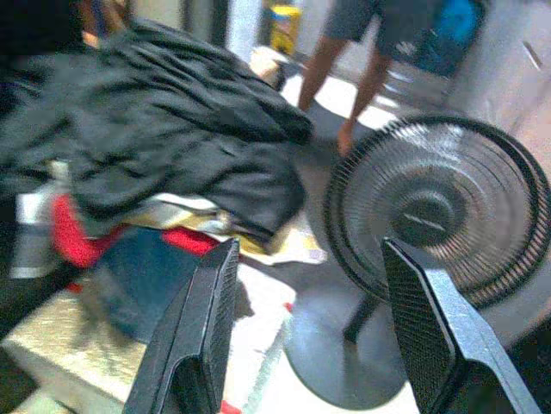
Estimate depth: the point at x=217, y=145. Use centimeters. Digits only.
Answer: 35.1
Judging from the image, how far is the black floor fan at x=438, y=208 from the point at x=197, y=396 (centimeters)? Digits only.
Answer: 52.7
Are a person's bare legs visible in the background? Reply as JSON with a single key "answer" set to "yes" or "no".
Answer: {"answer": "yes"}
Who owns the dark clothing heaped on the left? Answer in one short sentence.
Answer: I can't tell from the photo who owns it.
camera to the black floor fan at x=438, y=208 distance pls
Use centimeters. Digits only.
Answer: 52.9
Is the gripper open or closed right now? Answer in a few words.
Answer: It is open.
